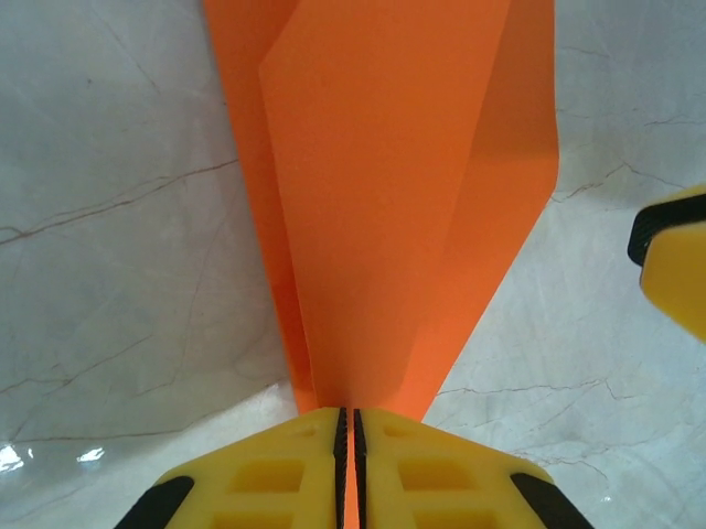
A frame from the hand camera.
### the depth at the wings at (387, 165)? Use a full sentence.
The estimated depth of the wings at (387, 165) from the camera is 4.1 in.

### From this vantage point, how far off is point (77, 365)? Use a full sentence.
The camera is separated from point (77, 365) by 3.3 in.

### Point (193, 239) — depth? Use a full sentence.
Looking through the camera, point (193, 239) is about 3.5 in away.

